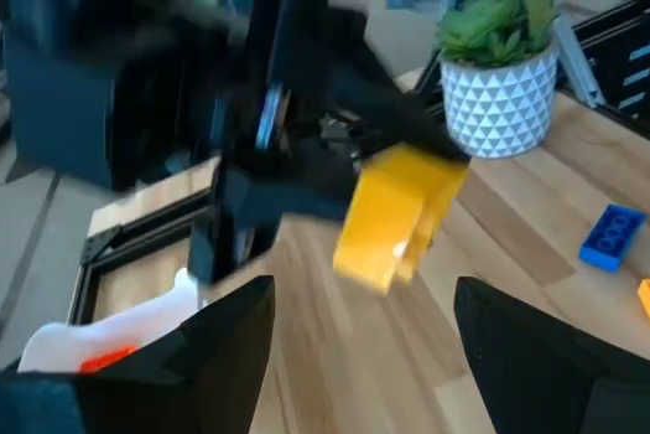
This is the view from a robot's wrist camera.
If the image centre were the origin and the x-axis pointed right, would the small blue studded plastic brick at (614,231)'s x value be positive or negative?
positive

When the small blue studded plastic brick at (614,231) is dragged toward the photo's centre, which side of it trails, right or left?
right

